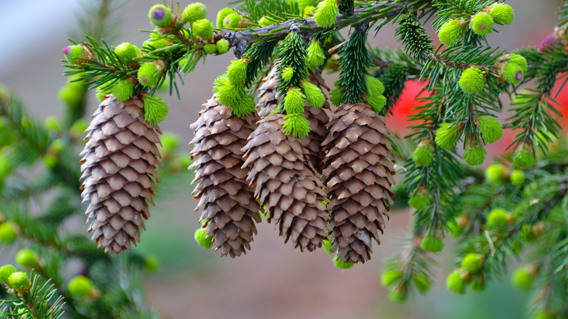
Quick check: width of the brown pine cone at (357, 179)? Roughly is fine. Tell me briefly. About 4 cm across.
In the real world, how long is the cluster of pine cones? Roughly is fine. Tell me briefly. Around 20 cm long.
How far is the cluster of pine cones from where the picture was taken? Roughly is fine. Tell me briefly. Maybe 34 cm.
